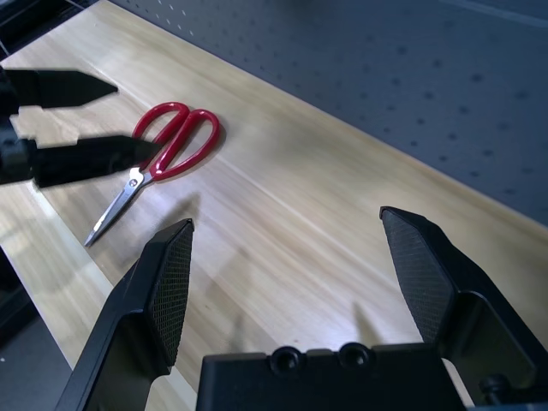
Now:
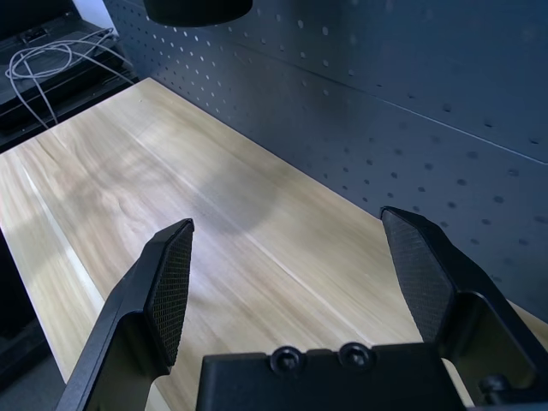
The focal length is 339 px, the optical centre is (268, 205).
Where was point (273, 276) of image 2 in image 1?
[244, 193]
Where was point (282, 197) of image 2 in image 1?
[253, 113]
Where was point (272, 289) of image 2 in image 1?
[243, 206]
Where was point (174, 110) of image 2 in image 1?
[133, 33]
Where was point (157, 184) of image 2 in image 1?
[119, 111]
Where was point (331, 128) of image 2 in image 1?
[296, 22]
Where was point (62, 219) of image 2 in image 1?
hidden
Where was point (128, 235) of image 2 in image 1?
hidden
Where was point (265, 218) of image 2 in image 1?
[235, 136]
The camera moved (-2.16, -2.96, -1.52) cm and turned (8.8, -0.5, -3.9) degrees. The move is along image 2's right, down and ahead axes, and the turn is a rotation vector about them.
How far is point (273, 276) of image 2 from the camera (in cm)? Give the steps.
Same point in image 1: (244, 193)
Lens distortion: small
With the camera's turn undone = (244, 193) rotated by (-8.8, 0.5, 3.9) degrees = (246, 244)
Shift in y = 244 - 276 = -32 px
Pixels from centre = 244 - 205 = 39 px
Depth = (focal length * move down - pixels from centre * move ahead) / shift = (339 * (-2.96) - 39 * (-1.52)) / (-32) = (-1003.44 - (-59.28)) / (-32) = -944.16 / (-32) = 29.5 cm
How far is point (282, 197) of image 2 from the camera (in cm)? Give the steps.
Same point in image 1: (253, 113)
Lens distortion: small
With the camera's turn undone = (253, 113) rotated by (-8.8, 0.5, 3.9) degrees = (261, 166)
Shift in y = 166 - 197 = -31 px
Pixels from centre = 166 - 205 = -39 px
Depth = (focal length * move down - pixels from centre * move ahead) / shift = (339 * (-2.96) - (-39) * (-1.52)) / (-31) = (-1003.44 - 59.28) / (-31) = -1062.72 / (-31) = 34.3 cm
